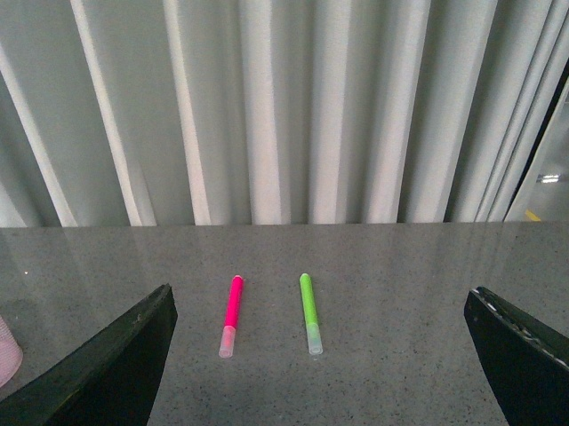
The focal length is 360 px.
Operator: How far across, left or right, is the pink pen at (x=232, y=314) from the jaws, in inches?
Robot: Looks like 3.0 inches left.
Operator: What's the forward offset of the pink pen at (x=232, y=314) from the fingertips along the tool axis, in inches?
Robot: About 9.9 inches along the axis.
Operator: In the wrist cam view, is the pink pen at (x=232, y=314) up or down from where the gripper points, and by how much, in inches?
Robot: Just 10.4 inches down.
